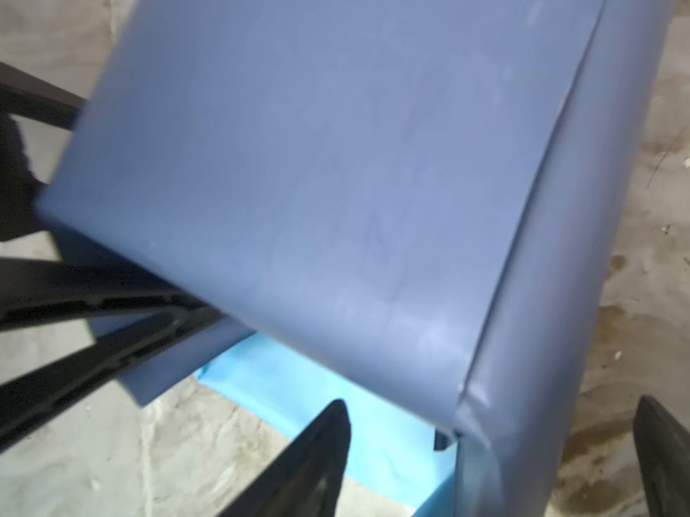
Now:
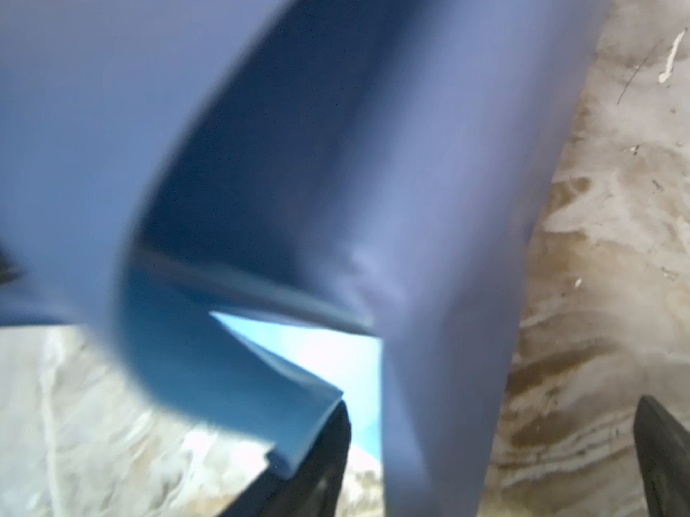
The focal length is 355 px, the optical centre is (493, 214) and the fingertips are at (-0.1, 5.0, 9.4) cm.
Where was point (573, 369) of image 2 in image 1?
[617, 439]
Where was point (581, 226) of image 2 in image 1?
[618, 301]
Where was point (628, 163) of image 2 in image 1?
[660, 242]
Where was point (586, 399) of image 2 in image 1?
[630, 469]
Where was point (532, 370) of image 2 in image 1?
[577, 439]
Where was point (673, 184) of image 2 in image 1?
out of view
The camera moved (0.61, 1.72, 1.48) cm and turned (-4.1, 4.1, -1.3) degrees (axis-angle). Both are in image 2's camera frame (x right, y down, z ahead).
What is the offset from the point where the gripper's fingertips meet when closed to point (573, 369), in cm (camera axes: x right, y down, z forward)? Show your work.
Same point in image 1: (617, 439)
Lens distortion: small, but non-square pixels can throw off triangulation
Estimated depth ~ 11.1 cm
Right of the camera ~ 2.5 cm
Down from the camera ~ 4.5 cm
From the fingertips = (right, down, depth) - fingertips = (2.5, 4.5, 11.1) - (-0.1, 5.0, 9.4) = (2.6, -0.5, 1.7) cm
Between the fingers? no
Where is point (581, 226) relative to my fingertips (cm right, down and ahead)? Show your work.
Same point in image 1: (618, 301)
Lens distortion: small, but non-square pixels can throw off triangulation
Estimated depth ~ 11.6 cm
Right of the camera = (x - centre x) * depth / focal length = (581 - 493) * 11.6 / 355 = 2.9 cm
Down from the camera = (y - centre y) * depth / focal length = (226 - 214) * 11.6 / 355 = 0.4 cm
From the fingertips = (right, down, depth) - fingertips = (2.9, 0.4, 11.6) - (-0.1, 5.0, 9.4) = (3.0, -4.6, 2.2) cm
Between the fingers? no
